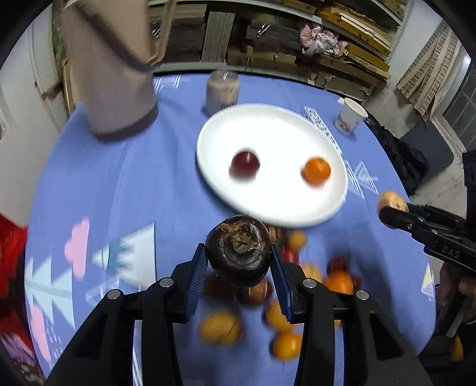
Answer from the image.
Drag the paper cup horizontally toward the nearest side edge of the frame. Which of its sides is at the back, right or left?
left
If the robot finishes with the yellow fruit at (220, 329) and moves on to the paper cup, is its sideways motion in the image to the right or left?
right
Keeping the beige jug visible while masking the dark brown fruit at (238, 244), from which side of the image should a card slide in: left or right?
right
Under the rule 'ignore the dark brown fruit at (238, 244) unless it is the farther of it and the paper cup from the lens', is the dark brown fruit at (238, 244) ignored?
yes
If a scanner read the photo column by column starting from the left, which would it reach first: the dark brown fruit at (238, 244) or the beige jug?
the beige jug
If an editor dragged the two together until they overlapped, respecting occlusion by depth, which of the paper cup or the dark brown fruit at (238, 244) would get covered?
the paper cup
